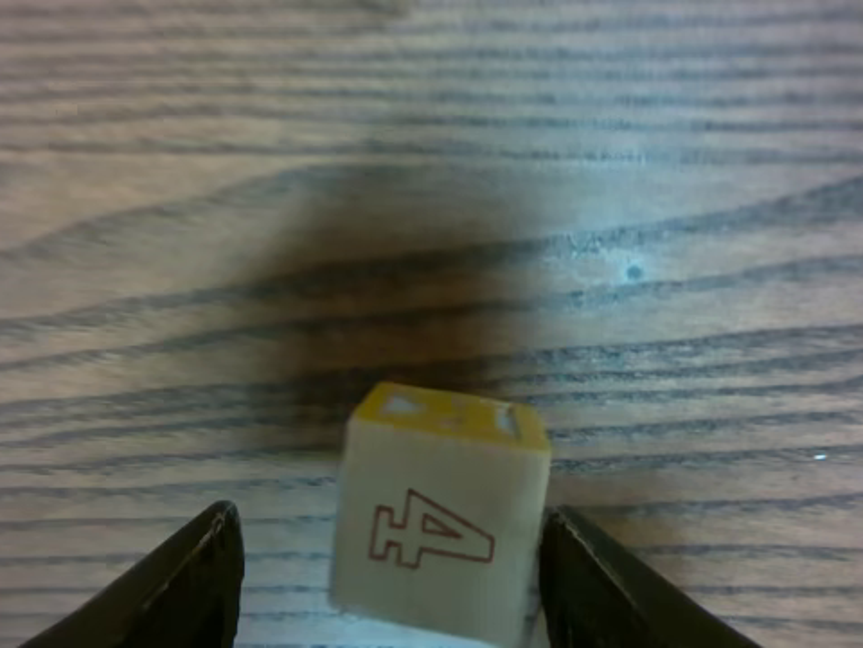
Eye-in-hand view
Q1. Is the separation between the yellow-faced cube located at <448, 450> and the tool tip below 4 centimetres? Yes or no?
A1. yes

